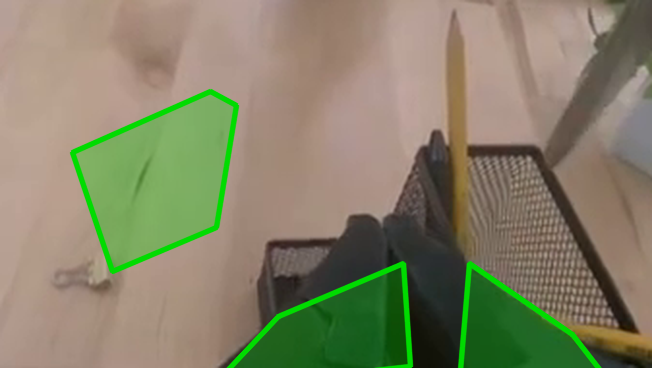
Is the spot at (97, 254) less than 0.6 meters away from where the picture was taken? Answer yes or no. yes
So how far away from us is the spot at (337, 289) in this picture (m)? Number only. 0.077
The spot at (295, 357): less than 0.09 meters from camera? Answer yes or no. yes
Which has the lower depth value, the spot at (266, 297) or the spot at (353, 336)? spot at (353, 336)
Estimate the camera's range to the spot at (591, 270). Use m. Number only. 0.209
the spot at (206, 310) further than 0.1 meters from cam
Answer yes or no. yes
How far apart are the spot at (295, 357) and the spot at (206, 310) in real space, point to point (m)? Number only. 0.232
